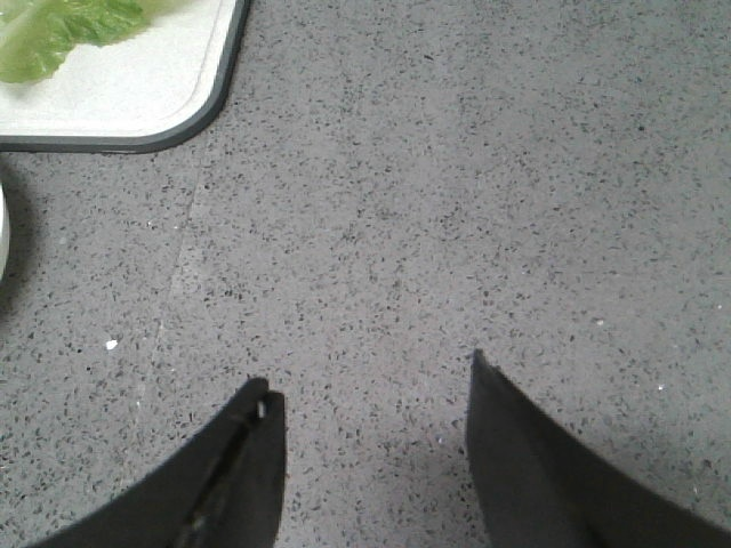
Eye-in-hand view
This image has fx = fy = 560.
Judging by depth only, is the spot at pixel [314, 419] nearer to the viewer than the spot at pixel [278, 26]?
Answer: yes
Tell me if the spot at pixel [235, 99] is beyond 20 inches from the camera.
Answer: no
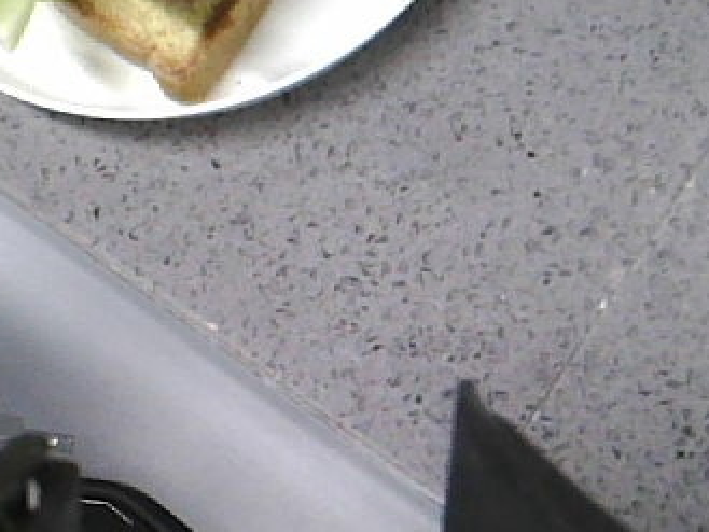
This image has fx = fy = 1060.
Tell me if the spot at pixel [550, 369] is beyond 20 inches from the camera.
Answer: no
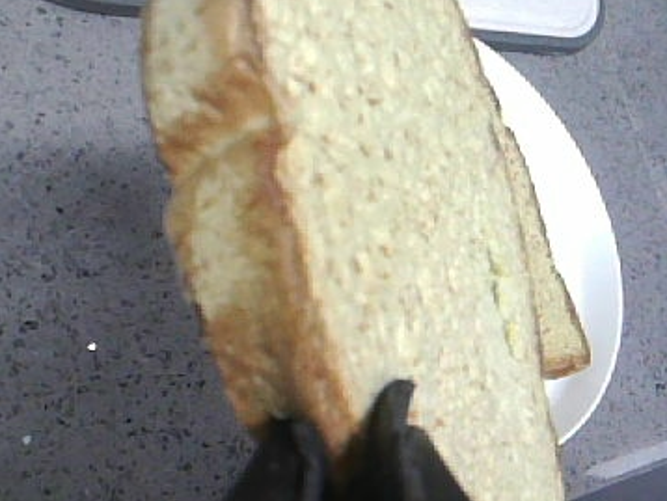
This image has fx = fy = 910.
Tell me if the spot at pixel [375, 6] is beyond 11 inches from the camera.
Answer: no
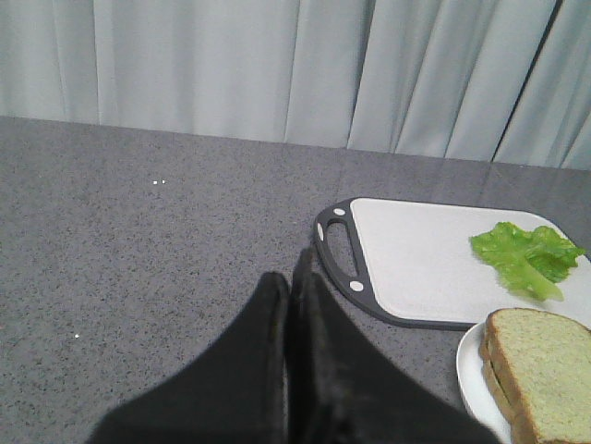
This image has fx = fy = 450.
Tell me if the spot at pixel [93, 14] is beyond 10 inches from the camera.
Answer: yes
